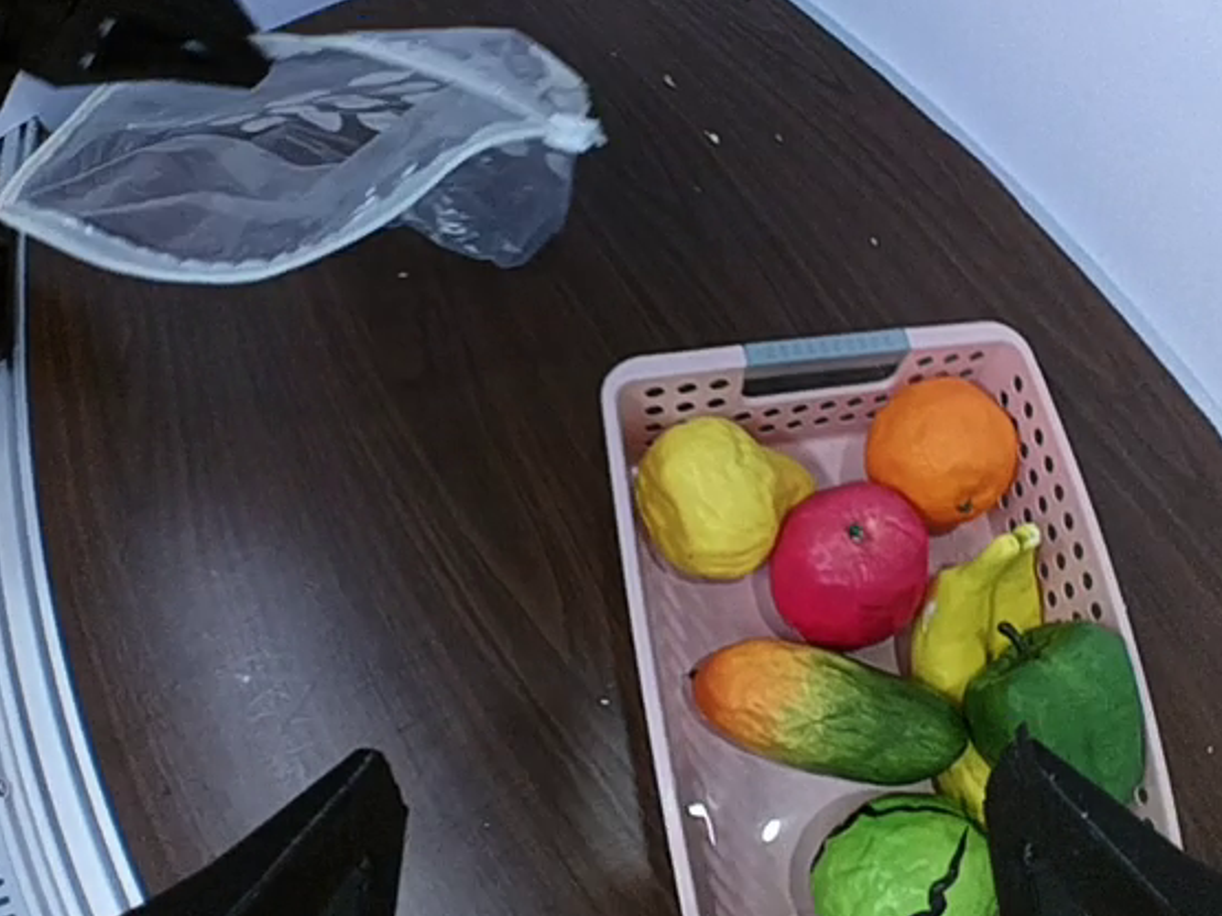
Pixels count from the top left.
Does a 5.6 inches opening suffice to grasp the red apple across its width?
yes
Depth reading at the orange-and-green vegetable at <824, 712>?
10.9 inches
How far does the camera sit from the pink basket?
11.4 inches
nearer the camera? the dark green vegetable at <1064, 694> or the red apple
the dark green vegetable
